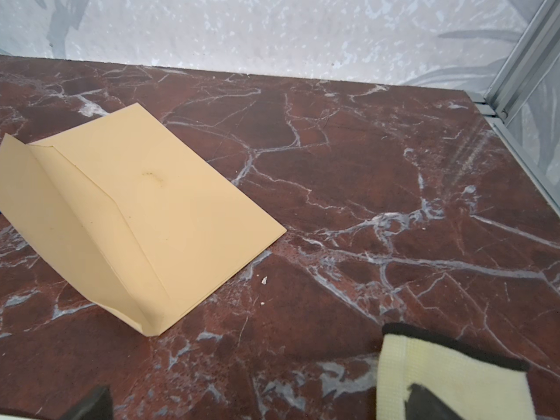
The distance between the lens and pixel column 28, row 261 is 18.2 centimetres.
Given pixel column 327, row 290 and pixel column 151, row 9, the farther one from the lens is pixel column 151, row 9.
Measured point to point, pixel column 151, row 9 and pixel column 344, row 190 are 32.6 centimetres apart.
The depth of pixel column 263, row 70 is 42.2 centimetres.
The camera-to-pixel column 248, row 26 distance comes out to 38.8 centimetres.
